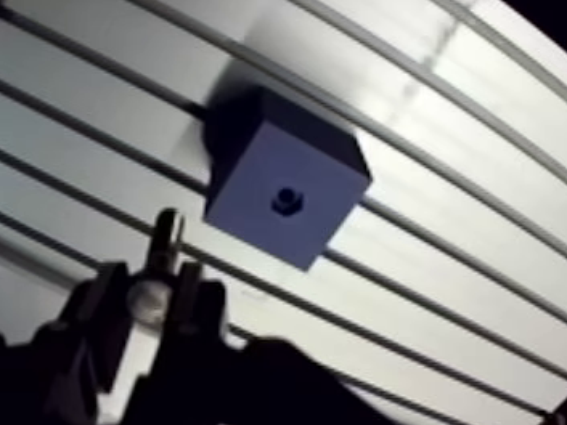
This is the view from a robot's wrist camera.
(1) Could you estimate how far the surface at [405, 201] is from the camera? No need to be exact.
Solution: 44 cm.
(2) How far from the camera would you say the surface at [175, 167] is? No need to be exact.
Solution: 43 cm.
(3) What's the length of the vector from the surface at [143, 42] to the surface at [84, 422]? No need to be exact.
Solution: 31 cm.
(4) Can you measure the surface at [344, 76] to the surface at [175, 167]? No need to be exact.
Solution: 13 cm.
